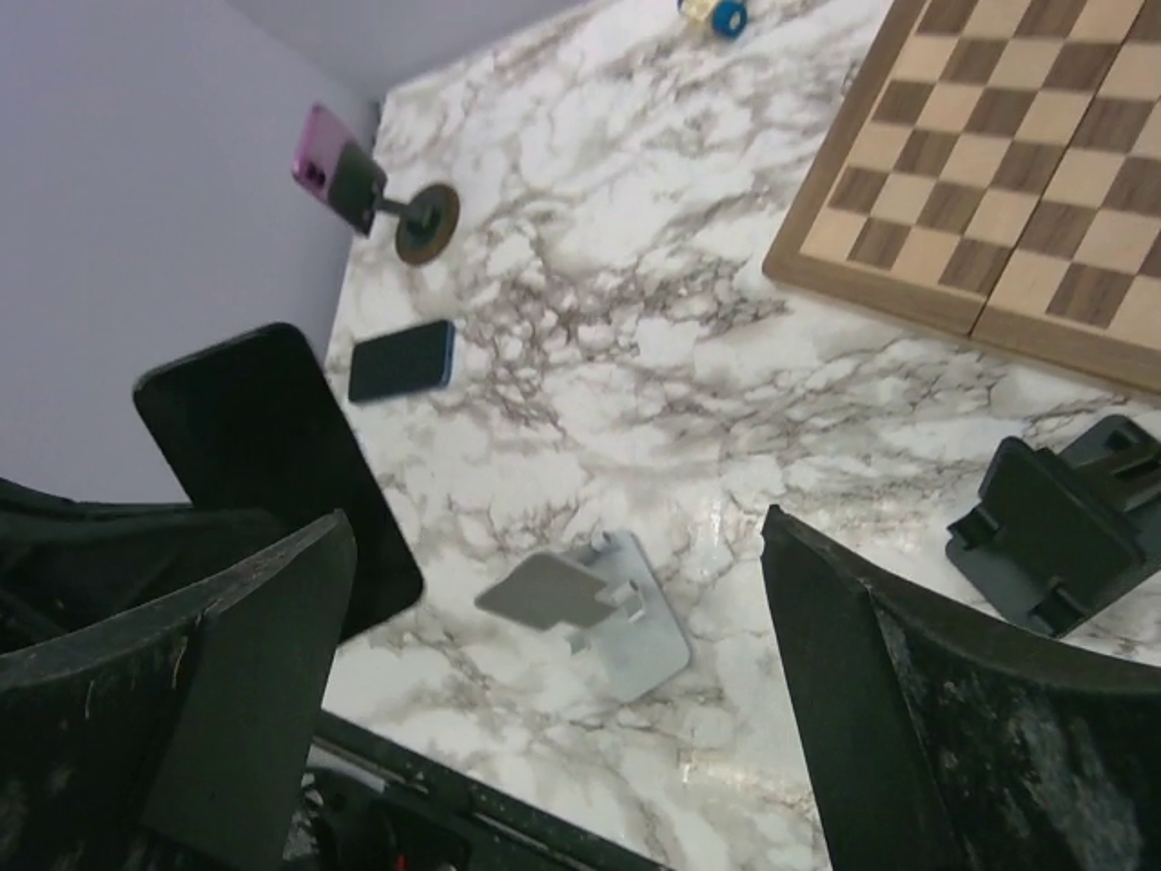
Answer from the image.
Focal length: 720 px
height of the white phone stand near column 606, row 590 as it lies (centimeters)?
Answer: It stands 11.3 centimetres high.
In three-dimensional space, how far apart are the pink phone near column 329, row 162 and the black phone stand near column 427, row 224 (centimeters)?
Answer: Straight line: 12.0 centimetres.
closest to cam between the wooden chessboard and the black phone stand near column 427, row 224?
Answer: It looks like the wooden chessboard is nearer.
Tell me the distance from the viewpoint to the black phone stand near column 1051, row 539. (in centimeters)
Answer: Looks like 30.9 centimetres.
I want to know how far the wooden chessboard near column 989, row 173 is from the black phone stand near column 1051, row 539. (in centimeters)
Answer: I get 22.4 centimetres.
